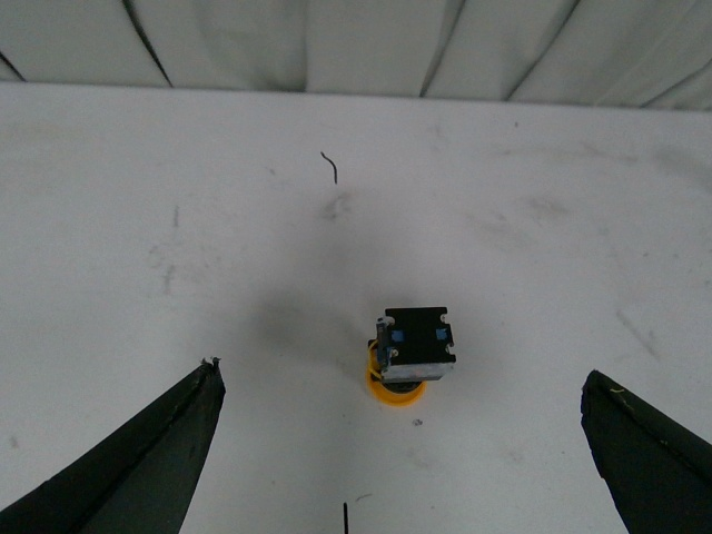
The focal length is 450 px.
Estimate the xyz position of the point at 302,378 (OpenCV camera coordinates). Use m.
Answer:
(-0.035, 0.067, 0.280)

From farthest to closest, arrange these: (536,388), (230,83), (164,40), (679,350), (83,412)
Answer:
(230,83) > (164,40) > (679,350) > (536,388) > (83,412)

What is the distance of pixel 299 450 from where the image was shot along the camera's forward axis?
25.9cm

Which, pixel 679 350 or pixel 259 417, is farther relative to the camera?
pixel 679 350

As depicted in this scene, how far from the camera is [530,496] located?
0.258 m

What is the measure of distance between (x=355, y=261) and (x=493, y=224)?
0.118 metres

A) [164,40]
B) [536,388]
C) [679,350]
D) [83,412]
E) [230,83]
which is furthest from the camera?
[230,83]

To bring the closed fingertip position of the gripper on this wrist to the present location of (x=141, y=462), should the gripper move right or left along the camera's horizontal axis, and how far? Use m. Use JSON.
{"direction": "left", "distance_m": 0.043}

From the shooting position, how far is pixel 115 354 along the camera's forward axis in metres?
0.277

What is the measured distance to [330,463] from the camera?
257 millimetres

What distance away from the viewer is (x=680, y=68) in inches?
15.09

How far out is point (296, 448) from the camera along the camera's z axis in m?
0.260

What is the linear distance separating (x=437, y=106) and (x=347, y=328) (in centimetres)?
24.1

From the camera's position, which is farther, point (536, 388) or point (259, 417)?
point (536, 388)

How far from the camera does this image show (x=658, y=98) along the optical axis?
0.424m

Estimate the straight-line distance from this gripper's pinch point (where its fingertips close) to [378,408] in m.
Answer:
0.185

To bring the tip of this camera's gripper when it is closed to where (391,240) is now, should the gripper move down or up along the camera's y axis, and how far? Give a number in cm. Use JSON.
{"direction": "up", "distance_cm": 4.6}

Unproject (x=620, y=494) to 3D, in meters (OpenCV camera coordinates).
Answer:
(0.052, 0.043, 0.086)

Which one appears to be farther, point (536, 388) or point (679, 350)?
point (679, 350)

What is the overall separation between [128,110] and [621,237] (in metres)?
0.427

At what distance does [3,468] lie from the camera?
0.241 metres

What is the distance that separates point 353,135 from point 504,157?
135 millimetres

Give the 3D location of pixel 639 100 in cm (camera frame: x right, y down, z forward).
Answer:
(27.4, -16.7, 42.6)

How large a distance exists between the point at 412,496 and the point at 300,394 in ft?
0.288

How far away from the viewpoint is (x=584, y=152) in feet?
1.330

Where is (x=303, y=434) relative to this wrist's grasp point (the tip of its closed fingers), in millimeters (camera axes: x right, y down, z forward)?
(-41, 75, 162)

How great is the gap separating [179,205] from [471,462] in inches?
10.67
